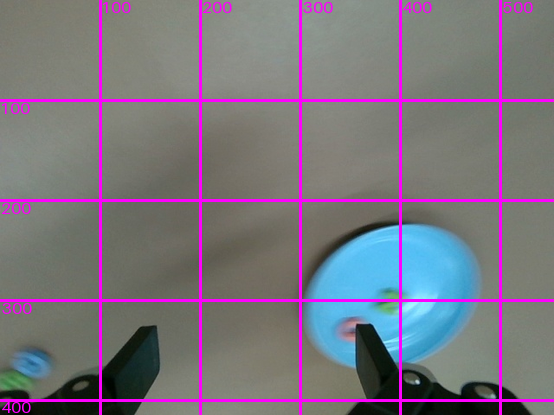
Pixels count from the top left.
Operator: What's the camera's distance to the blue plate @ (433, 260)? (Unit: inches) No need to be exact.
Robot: approx. 15 inches
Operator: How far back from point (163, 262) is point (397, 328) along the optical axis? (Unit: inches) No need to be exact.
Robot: approx. 2 inches
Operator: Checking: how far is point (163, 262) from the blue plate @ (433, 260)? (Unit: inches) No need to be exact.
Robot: approx. 12 inches
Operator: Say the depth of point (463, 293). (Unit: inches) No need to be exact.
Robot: approx. 16 inches
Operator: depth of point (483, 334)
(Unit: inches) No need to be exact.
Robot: approx. 17 inches
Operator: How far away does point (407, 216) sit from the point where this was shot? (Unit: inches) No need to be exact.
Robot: approx. 15 inches
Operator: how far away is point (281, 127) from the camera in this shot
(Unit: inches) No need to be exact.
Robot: approx. 13 inches
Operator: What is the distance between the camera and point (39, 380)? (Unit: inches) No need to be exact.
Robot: approx. 16 inches
